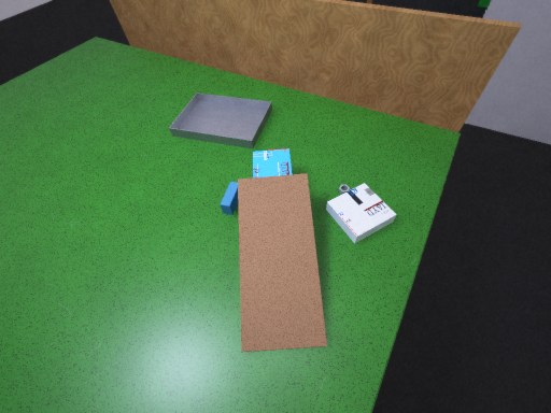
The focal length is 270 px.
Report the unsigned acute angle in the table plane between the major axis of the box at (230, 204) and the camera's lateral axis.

About 75°.

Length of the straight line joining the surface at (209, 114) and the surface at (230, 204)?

About 294 mm.

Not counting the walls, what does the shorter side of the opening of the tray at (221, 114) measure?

About 131 mm.

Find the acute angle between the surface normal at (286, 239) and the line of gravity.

About 17°.

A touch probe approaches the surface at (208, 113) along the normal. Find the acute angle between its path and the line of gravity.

About 0°.

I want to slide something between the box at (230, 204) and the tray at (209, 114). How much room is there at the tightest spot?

About 113 mm.

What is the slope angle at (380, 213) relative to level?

About 0°.

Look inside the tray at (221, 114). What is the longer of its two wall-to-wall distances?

About 186 mm.

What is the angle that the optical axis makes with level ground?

About 54°.

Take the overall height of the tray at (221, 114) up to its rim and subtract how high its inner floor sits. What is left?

About 19 mm.

